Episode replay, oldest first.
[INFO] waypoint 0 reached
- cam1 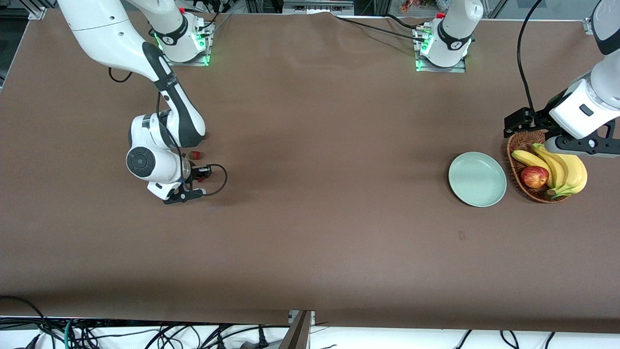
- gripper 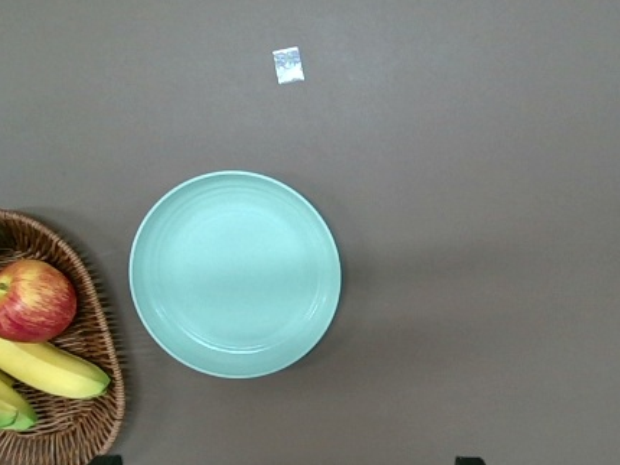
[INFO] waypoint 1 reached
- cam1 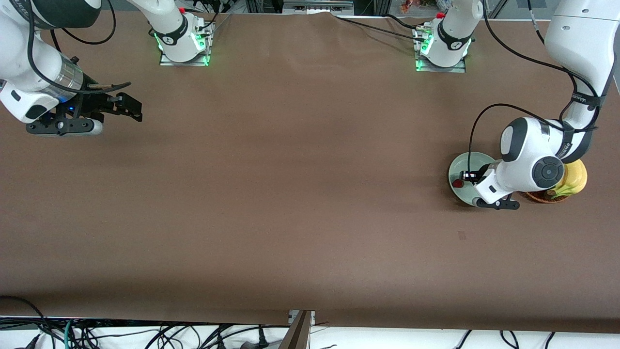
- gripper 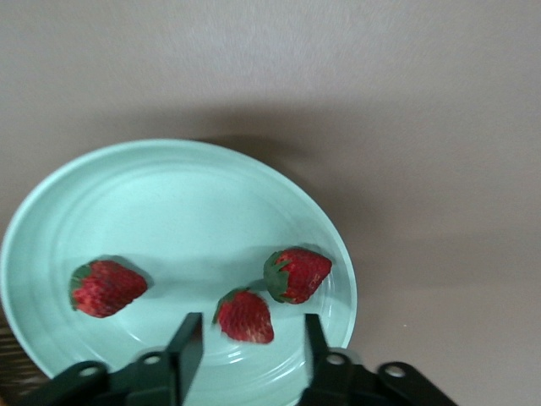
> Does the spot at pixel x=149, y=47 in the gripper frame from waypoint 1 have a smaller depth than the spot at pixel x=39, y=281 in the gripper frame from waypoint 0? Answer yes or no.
Yes
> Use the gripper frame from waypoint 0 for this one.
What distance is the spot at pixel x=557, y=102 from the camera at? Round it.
51 centimetres
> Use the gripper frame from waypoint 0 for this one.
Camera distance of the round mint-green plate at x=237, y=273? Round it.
54 centimetres
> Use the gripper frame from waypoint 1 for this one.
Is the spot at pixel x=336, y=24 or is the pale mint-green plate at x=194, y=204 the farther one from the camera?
The pale mint-green plate at x=194, y=204
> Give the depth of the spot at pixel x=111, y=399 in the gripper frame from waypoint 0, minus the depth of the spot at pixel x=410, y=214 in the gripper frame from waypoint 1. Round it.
35 centimetres
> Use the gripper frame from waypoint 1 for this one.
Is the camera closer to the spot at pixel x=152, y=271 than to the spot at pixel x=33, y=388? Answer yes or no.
Yes
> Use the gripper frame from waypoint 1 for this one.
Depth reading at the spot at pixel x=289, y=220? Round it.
19 centimetres
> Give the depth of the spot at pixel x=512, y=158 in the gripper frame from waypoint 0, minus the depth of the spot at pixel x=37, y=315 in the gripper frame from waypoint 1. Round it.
33 centimetres
